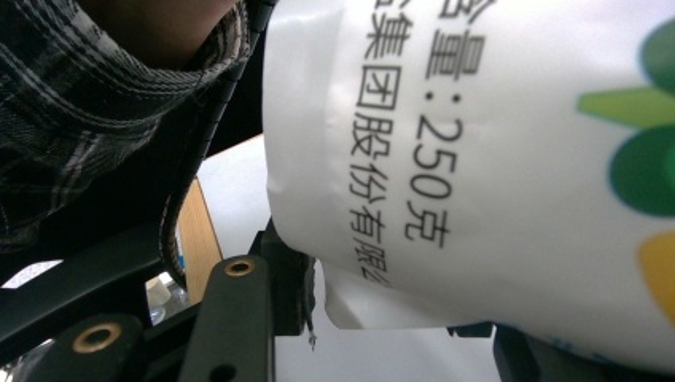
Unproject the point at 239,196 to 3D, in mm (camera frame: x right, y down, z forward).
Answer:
(-96, 6, 342)

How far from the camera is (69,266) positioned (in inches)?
15.22

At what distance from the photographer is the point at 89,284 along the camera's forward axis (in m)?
0.360

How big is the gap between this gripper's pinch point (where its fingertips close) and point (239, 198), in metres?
0.251

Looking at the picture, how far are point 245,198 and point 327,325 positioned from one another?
17.0 centimetres

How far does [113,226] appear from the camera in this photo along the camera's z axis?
0.427 metres

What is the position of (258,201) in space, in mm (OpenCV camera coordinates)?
(-74, 10, 327)

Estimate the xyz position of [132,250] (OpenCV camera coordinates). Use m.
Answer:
(-0.231, 0.068, 0.390)

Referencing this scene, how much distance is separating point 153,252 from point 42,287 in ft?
0.387

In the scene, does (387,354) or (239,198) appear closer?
(387,354)

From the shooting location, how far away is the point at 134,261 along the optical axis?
37.6 centimetres

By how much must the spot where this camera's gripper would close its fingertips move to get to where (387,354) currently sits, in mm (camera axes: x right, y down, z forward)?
(18, 81, 73)

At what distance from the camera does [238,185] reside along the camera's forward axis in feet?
1.181

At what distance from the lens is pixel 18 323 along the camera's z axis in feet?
1.094

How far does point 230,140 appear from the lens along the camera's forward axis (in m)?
0.461

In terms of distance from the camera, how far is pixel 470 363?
0.171 metres

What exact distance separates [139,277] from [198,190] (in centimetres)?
11.4

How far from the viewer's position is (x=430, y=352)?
0.180 metres

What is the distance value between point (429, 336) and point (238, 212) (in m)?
0.204

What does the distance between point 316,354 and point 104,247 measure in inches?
13.22

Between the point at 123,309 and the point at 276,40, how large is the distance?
0.419 metres
